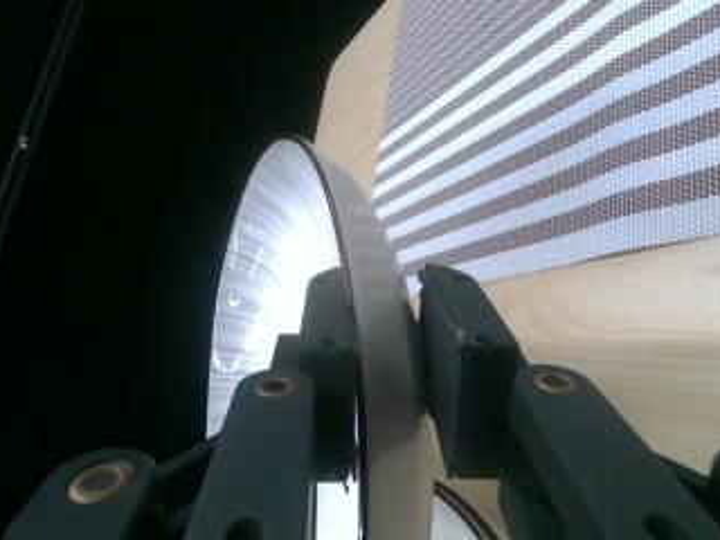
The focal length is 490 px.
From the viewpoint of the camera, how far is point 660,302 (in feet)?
0.604

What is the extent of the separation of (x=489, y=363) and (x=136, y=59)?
1.360 m

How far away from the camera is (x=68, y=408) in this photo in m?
1.070

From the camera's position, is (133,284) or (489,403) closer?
(489,403)

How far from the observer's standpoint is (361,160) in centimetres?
45.9

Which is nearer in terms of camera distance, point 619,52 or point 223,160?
point 619,52

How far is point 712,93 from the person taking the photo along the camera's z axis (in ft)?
0.608

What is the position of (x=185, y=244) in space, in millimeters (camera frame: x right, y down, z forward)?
(-438, -65, 1213)

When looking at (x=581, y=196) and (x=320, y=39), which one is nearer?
(x=581, y=196)

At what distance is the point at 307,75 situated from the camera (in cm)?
137.9

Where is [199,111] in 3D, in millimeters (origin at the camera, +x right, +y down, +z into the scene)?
(-416, -410, 1247)

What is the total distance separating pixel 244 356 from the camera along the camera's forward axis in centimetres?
22.4

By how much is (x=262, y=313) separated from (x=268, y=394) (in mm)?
154

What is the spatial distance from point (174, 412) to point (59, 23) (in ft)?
3.180

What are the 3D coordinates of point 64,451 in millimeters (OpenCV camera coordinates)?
(-661, 405, 1063)

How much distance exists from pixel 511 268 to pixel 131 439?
3.781ft

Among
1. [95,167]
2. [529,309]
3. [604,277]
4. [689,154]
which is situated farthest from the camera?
[95,167]

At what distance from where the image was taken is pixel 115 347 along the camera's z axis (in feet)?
3.688

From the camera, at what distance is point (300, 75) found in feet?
4.509

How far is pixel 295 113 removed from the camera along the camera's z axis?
1.377m

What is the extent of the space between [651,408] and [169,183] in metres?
1.207

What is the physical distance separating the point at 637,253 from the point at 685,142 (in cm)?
4.5

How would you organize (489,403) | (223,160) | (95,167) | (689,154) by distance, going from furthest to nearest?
(223,160) → (95,167) → (689,154) → (489,403)
